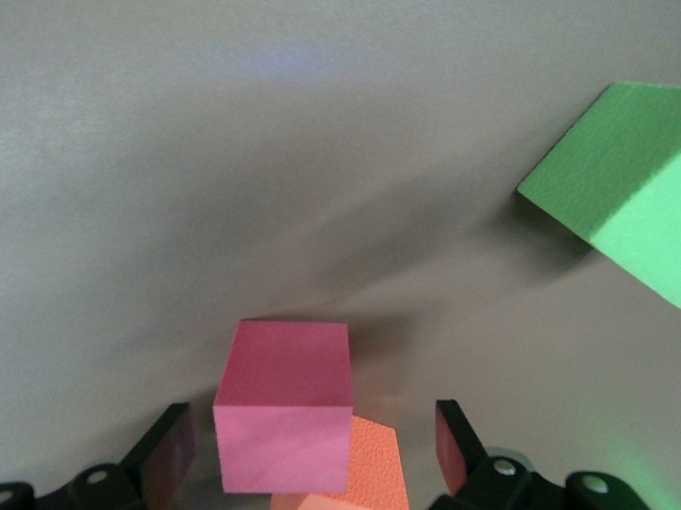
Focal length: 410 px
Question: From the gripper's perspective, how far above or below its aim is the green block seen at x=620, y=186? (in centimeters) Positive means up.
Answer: 8.6

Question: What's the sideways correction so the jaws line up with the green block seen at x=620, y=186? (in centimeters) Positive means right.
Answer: 10.5

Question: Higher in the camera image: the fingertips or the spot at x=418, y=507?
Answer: the fingertips

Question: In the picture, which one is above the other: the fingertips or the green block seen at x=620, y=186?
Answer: the green block seen at x=620, y=186

